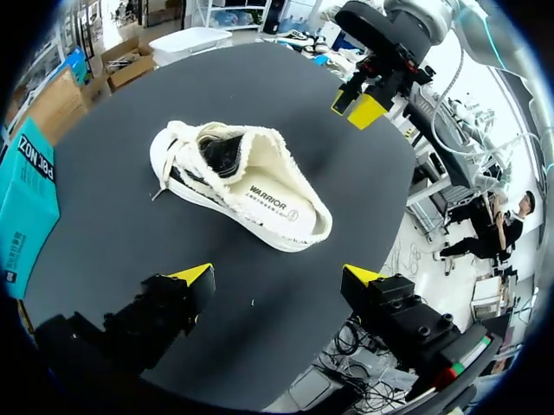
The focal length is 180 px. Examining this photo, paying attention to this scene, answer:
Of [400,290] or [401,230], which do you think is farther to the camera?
[401,230]

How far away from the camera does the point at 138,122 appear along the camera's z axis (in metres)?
0.245

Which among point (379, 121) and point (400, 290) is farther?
point (379, 121)

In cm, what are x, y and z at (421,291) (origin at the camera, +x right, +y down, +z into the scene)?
(135.6, 84.6, 119.1)

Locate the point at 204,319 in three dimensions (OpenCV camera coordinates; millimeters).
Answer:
(-90, 142, 177)

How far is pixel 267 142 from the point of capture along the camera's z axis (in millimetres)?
167

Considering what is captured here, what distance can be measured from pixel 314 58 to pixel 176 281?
1.398 m

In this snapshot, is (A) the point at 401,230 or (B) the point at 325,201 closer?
(B) the point at 325,201

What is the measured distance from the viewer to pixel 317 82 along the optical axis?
0.432m

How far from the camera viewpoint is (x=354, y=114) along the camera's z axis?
0.159 meters

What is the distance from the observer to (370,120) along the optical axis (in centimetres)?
15.6

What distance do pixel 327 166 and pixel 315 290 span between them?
0.678 ft

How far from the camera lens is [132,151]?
0.733 feet

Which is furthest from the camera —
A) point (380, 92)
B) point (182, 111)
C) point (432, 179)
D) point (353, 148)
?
point (432, 179)

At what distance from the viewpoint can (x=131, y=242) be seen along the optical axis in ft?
0.594

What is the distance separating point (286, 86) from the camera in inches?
14.94

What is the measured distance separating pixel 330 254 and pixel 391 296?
0.194m

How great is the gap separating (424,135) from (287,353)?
1.273 m

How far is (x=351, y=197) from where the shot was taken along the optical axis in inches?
11.89

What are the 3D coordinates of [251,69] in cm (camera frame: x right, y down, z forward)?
(-7.1, -34.9, 38.1)

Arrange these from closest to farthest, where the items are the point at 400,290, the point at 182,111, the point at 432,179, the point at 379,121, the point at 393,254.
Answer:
the point at 400,290 → the point at 182,111 → the point at 379,121 → the point at 393,254 → the point at 432,179

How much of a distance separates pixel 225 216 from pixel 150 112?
0.870 ft

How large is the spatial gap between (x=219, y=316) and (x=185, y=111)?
340 mm
